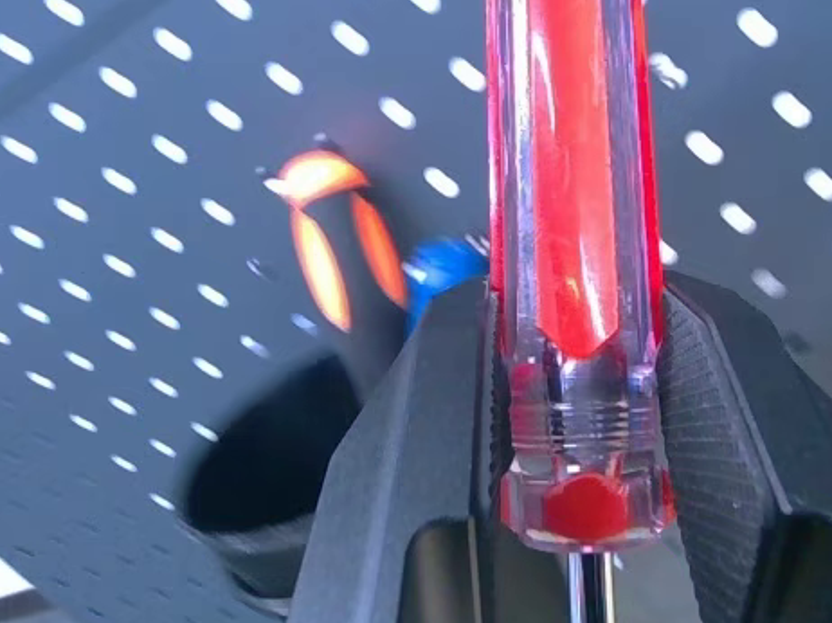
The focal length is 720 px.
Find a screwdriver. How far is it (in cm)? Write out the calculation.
Position in the image: (577, 270)
Edge pixels: (490, 285), (661, 276)
Apparent size = sqrt((661 - 490)^2 + (285 - 276)^2) = 171 px
Real size: about 2.2 cm
Depth = focal length * real size / apparent size = 720 * 2.2 / 171 = 9.3 cm
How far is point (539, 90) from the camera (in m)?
0.095
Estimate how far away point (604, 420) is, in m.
0.086
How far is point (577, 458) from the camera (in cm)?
8.6
